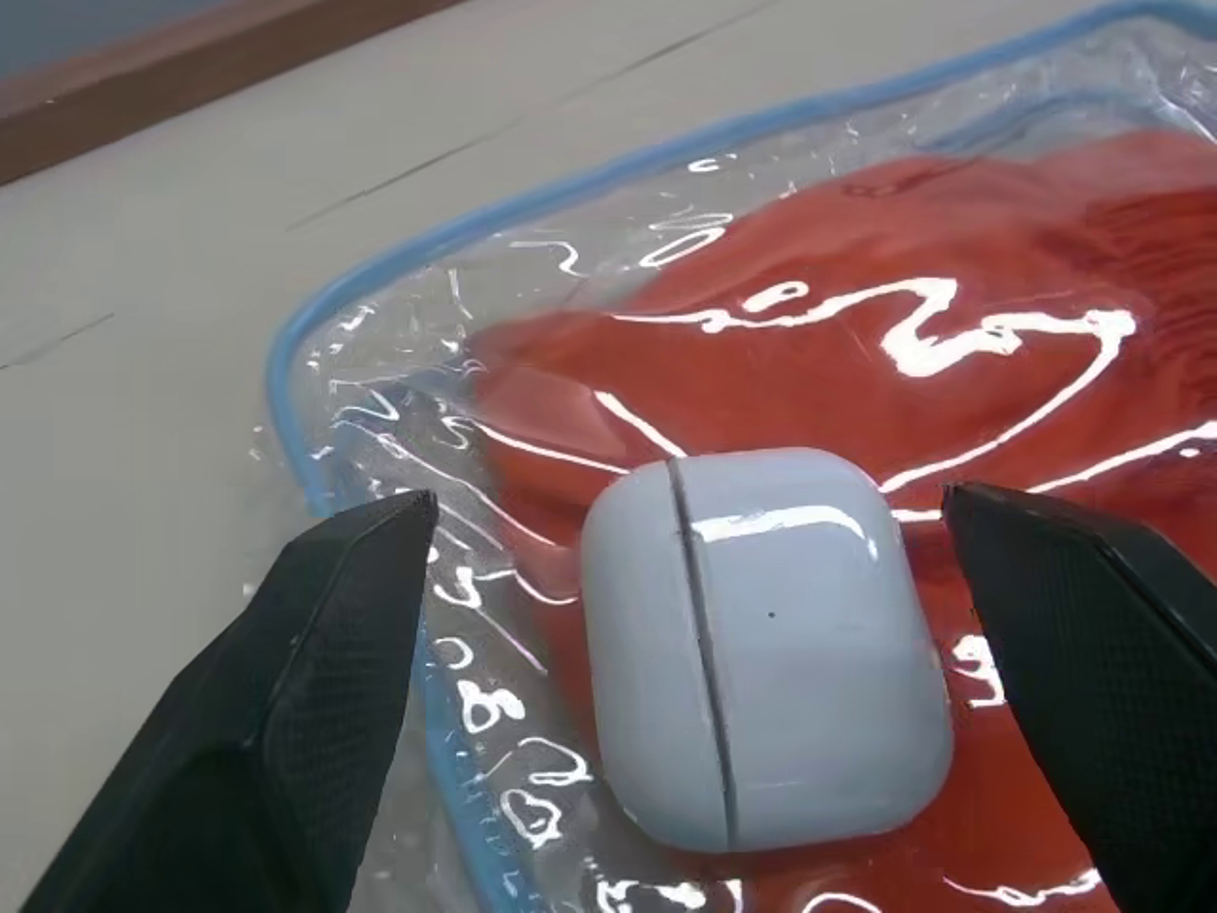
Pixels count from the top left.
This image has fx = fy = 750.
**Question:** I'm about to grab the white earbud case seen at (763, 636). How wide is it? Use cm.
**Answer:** 4.4 cm.

